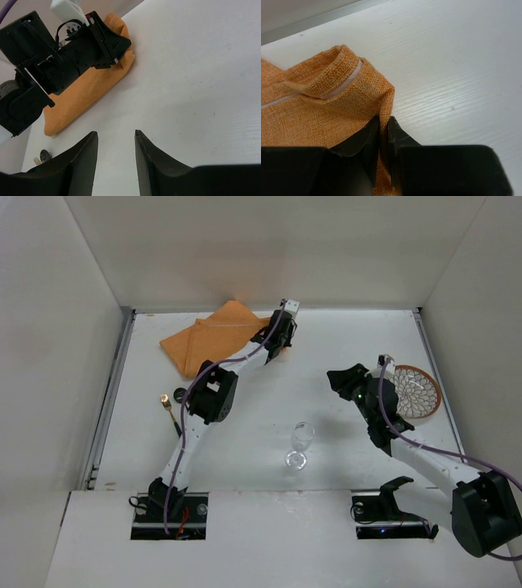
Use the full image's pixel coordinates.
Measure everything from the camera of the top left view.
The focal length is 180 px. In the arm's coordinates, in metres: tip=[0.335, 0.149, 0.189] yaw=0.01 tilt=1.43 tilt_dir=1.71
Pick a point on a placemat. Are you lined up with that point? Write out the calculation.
Placemat: pixel (80, 96)
Going straight down, the gripper lands at: (199, 164)
Offset right in the picture ~ -0.257 m
Offset up in the picture ~ 0.213 m
Picture right, in the arm's axes = (cos(yaw), sin(yaw)) = (cos(0.01), sin(0.01)) = (1.000, 0.010)
Picture up, in the arm's axes = (-sin(yaw), cos(yaw)) = (-0.010, 1.000)
Move = offset right * picture right + offset up * picture up = -0.257 * (1.000, 0.010) + 0.213 * (-0.010, 1.000) = (-0.259, 0.210) m
Target = tip + move = (0.335, 0.149) + (-0.259, 0.210) = (0.076, 0.359) m
Length of the move = sqrt((-0.259)**2 + 0.210**2) = 0.333 m
Lined up (within 0.02 m)? 0.333 >= 0.02, so no
